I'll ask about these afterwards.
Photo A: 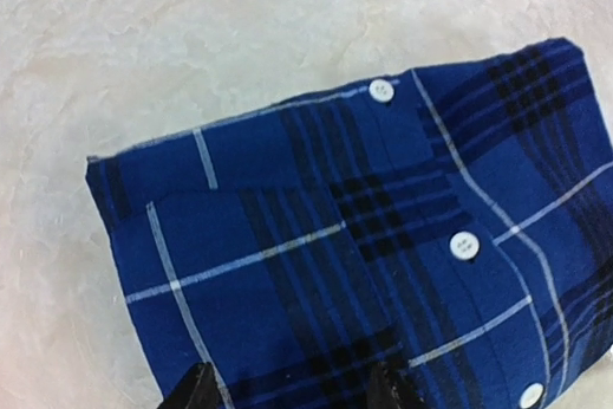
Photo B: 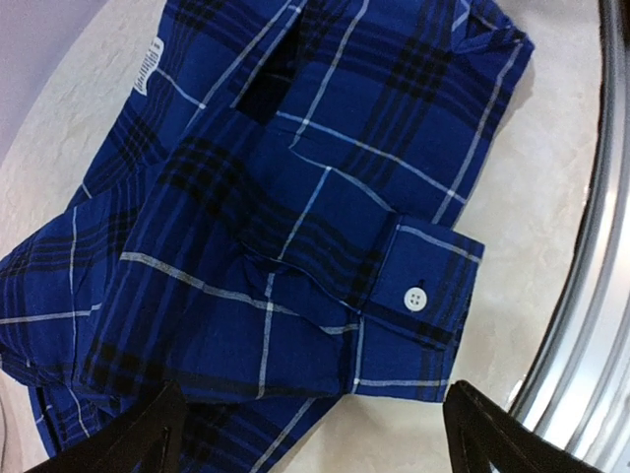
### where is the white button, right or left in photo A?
right

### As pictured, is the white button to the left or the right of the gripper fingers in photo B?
right

